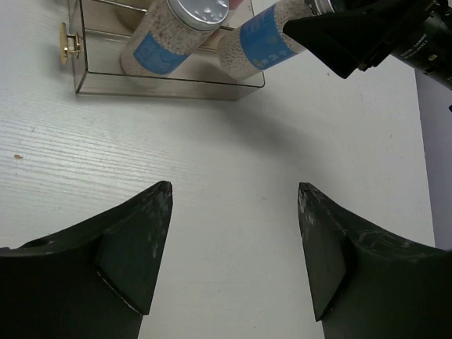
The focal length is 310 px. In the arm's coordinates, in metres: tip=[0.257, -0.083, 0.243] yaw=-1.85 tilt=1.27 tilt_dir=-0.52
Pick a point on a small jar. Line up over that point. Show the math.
Small jar: pixel (189, 9)
Where the gripper would land: (106, 221)
Gap right in the image ≈ 0.002 m
Gap up in the image ≈ 0.162 m
Image right, in the arm's axes = (cos(yaw), sin(yaw)) = (cos(-1.85), sin(-1.85)) = (-0.276, -0.961)
Image up, in the arm's axes = (-sin(yaw), cos(yaw)) = (0.961, -0.276)
Move = gap right × image right + gap up × image up = 0.002 × (-0.276, -0.961) + 0.162 × (0.961, -0.276) = (0.155, -0.047) m
Goal = tip + move = (0.257, -0.083) + (0.155, -0.047) = (0.412, -0.130) m
Distance to move = √(0.155² + (-0.047)²) = 0.162 m
Lined up before the move (within 0.02 m)? 0.162 ≥ 0.02, so no
